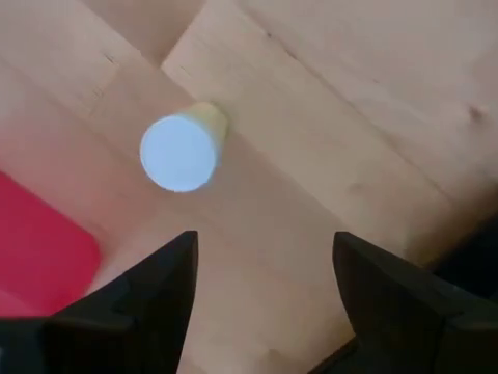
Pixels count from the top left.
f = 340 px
the small yellowish bottle separation from fingertips: 4 cm
